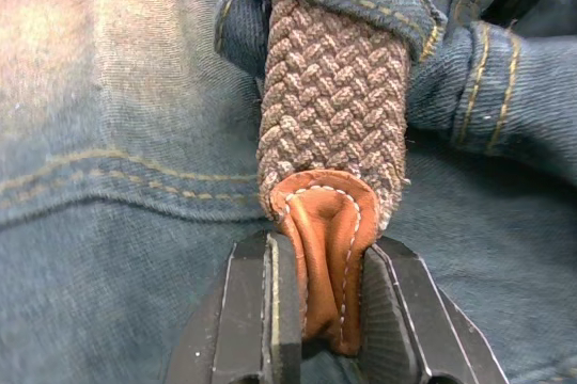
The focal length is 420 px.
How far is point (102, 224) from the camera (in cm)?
9.7
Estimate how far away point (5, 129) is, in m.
0.110
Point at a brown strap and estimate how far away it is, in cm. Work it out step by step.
Pixel: (333, 108)
Opposite edges: (259, 169), (403, 182)
Size in pixels = sqrt((403 - 259)**2 + (182 - 169)**2) = 145 px
Actual size ~ 3.3 cm
Depth = focal length * actual size / size in pixels = 420 * 3.3 / 145 = 9.6 cm
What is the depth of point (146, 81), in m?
0.125
